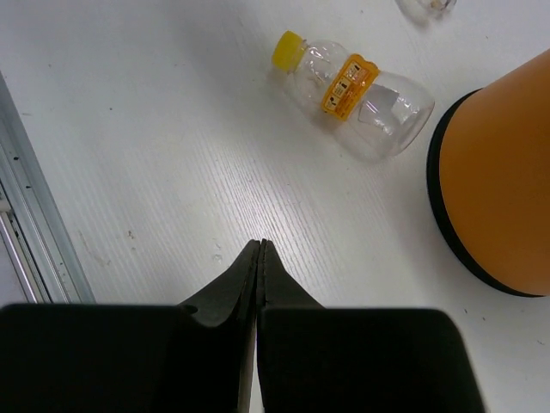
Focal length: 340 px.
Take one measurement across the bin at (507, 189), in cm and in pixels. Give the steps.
Real span ~ 19.4 cm
Edges: (488, 85), (488, 284)
Span in pixels = 284 - 85 = 199 px
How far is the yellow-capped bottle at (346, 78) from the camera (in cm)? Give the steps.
Real span ~ 14.6 cm
Edges: (287, 32), (416, 134)
Span in pixels = sqrt((416 - 287)**2 + (134 - 32)**2) = 164 px
Depth = focal length * real span / span in pixels = 340 * 14.6 / 164 = 30.3 cm
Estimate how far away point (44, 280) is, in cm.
25.6
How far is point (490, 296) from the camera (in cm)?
33.8
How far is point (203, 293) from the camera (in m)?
0.087
